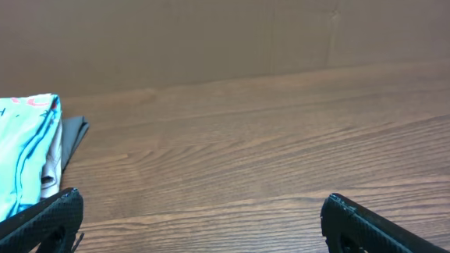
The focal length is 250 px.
How far does the blue fabric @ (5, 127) sit to either side of the jaws? Tell me briefly.
Answer:
Approximately 261 mm left.
Would the blue fabric remain out ahead of the end effector after it moves 270 mm forward? (Y/N)
Answer:
N
